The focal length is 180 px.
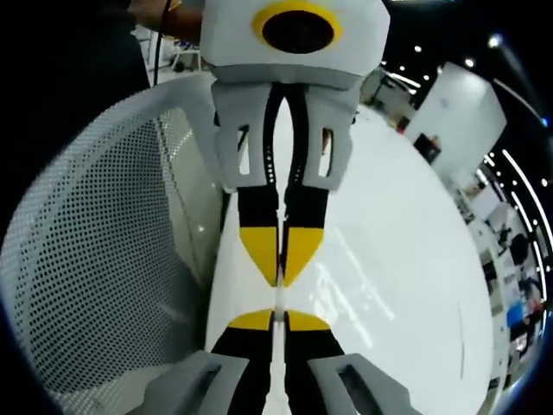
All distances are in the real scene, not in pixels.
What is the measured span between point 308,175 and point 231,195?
177 mm

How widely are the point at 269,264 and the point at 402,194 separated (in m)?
0.506

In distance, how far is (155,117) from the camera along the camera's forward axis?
13.0 centimetres

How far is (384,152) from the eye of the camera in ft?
2.015

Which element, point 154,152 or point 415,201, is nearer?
point 154,152

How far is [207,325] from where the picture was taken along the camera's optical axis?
5.90 inches

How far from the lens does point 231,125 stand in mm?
85

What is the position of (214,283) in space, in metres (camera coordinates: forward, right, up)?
(0.177, -0.065, -0.065)

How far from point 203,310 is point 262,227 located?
142 mm

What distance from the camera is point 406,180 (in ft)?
1.739

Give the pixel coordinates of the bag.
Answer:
[279, 296]

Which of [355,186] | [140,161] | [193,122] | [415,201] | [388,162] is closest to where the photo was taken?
[140,161]

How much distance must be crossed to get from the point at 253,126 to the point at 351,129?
70.4cm

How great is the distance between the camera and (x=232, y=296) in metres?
0.175

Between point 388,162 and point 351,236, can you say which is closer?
point 351,236

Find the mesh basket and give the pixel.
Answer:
[95,260]

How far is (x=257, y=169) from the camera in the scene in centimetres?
9.6

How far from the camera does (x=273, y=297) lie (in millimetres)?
187

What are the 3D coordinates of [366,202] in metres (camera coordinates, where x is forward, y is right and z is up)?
(0.345, 0.187, 0.038)
